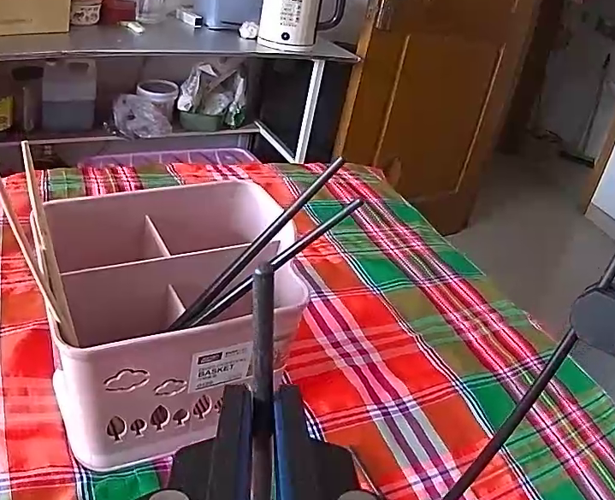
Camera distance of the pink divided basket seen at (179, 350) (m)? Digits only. 0.268
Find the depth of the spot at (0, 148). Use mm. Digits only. 1322
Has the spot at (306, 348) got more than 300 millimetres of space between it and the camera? yes
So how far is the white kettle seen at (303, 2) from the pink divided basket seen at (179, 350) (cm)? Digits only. 112.2
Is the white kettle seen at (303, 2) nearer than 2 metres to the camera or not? yes
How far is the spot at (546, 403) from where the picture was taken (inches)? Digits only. 16.3
